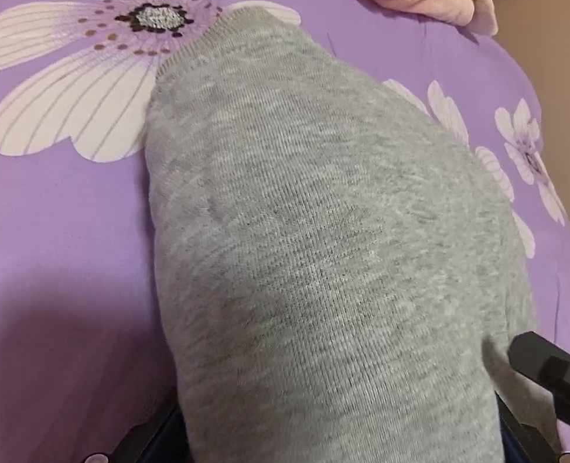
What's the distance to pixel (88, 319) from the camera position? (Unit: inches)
3.9 in
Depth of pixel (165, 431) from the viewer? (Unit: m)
0.081 m
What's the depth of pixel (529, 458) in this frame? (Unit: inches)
2.2 in
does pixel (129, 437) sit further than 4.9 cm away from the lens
Yes
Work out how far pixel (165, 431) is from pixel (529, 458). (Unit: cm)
9.3 cm
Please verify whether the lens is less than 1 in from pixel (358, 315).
No
